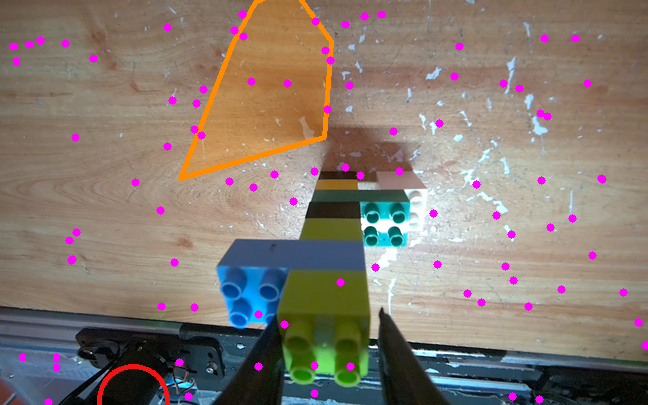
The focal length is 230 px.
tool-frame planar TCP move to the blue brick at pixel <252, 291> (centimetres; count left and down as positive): +2.9, -1.7
